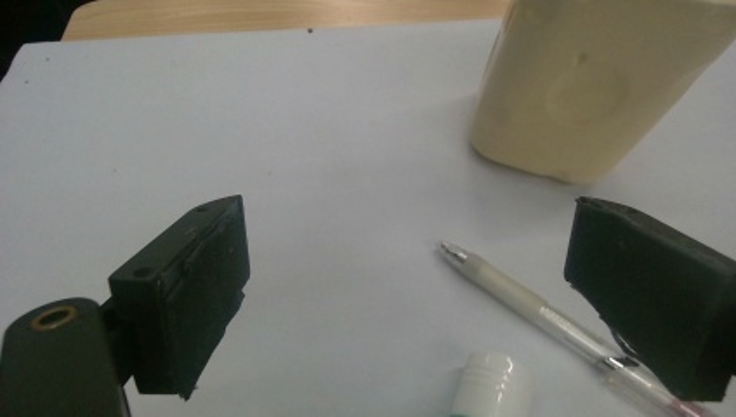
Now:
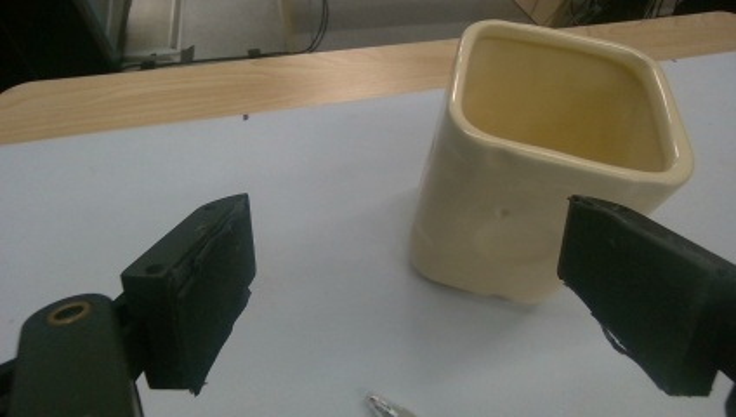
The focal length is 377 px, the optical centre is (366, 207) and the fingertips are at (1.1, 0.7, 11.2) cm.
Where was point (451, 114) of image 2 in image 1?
out of view
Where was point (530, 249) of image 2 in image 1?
[603, 102]
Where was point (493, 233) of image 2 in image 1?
[567, 85]
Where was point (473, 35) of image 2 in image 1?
out of view
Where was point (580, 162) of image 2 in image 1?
out of view
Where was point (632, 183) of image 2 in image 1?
[711, 5]
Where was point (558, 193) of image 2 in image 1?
[637, 29]
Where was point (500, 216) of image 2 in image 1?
[577, 62]
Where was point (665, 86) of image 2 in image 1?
out of view
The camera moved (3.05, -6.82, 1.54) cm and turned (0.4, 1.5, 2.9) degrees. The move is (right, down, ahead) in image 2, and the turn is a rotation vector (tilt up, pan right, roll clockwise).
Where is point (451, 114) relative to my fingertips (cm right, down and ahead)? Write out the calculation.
Same point in image 1: out of view, so can't triangulate
Depth by eye: about 12.7 cm
Right of the camera = (x - centre x) * depth / focal length = (451 - 366) * 12.7 / 377 = 2.9 cm
Down from the camera = (y - centre y) * depth / focal length = (114 - 207) * 12.7 / 377 = -3.1 cm
From the fingertips = (right, down, depth) - fingertips = (2.9, -3.1, 12.7) - (1.1, 0.7, 11.2) = (1.8, -3.8, 1.5) cm
Would closing now pinch that exact spot? no
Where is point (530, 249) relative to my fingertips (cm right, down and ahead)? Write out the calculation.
Same point in image 1: (603, 102)
Lens distortion: small
Corrected for the turn = (603, 102) rotated by (-0.4, -1.5, -2.9) degrees = (584, 95)
Shift in y = 95 - 249 = -154 px
Pixels from centre = 95 - 207 = -112 px
Depth = (focal length * move down - pixels from centre * move ahead) / shift = (377 * (-6.82) - (-112) * 1.54) / (-154) = (-2571.14 - (-172.48)) / (-154) = -2398.66 / (-154) = 15.6 cm
Right of the camera = (x - centre x) * depth / focal length = (530 - 366) * 15.6 / 377 = 6.8 cm
Down from the camera = (y - centre y) * depth / focal length = (249 - 207) * 15.6 / 377 = 1.7 cm
From the fingertips = (right, down, depth) - fingertips = (6.8, 1.7, 15.6) - (1.1, 0.7, 11.2) = (5.7, 1.0, 4.4) cm
Would closing now pinch that exact spot? no
